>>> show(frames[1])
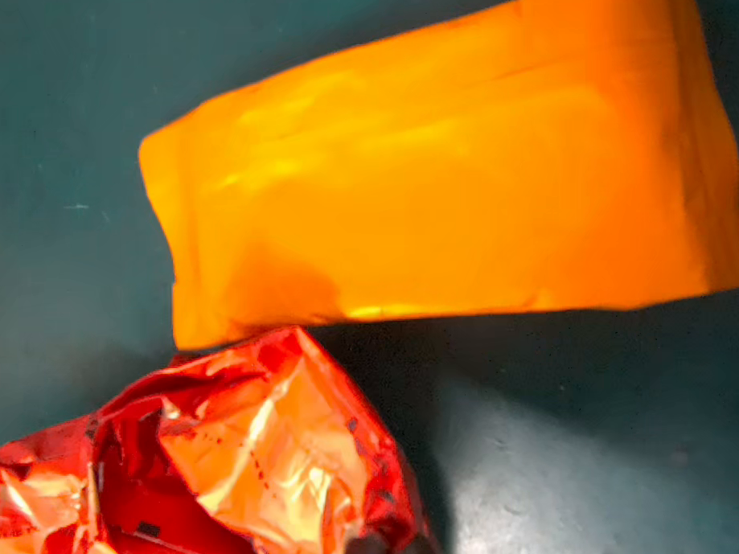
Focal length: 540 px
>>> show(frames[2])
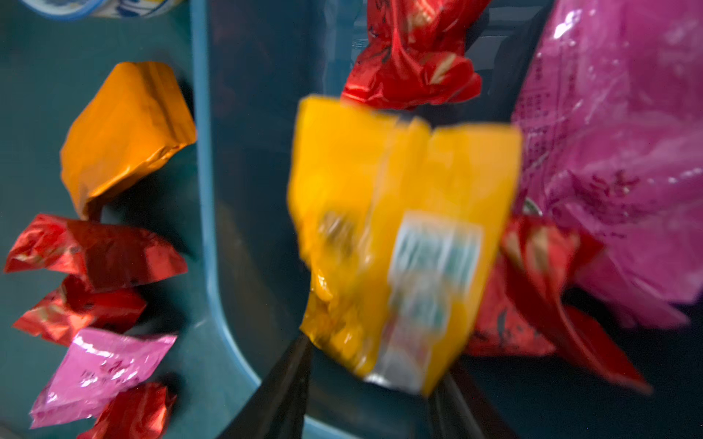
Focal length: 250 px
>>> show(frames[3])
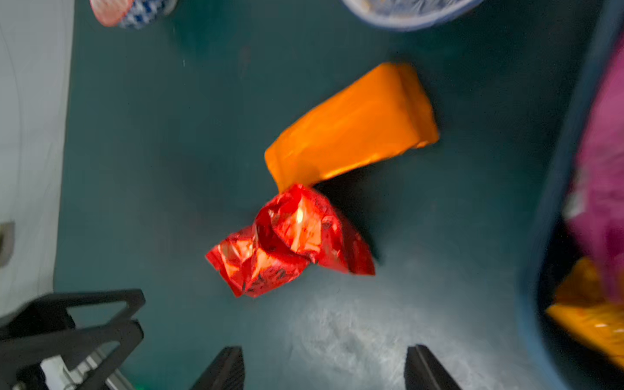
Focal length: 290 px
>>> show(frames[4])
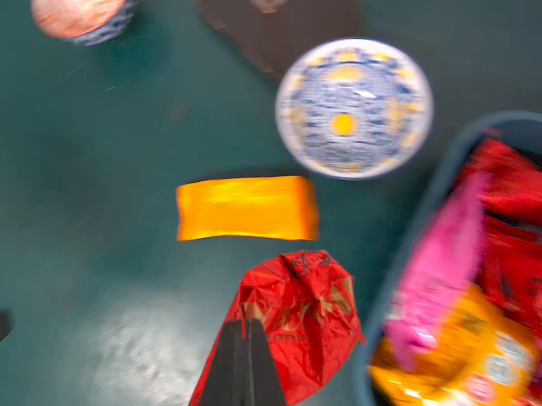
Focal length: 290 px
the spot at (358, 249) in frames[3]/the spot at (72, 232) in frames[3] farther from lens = spot at (72, 232) in frames[3]
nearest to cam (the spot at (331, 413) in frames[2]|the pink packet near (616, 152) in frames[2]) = pink packet near (616, 152) in frames[2]
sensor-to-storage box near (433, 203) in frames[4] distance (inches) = 9.5
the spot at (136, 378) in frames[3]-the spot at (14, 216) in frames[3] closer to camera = spot at (136, 378) in frames[3]
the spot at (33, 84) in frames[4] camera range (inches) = 13.2
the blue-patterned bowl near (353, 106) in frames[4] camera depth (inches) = 11.5
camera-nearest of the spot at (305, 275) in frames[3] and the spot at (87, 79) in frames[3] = spot at (305, 275) in frames[3]
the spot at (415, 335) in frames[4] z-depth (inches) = 8.2
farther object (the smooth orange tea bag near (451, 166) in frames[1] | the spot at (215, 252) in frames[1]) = spot at (215, 252) in frames[1]
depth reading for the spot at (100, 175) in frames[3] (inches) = 17.5
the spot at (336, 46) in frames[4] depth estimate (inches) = 10.3
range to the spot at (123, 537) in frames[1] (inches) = 5.1
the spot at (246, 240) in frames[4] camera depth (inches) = 11.9
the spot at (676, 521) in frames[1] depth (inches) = 5.0
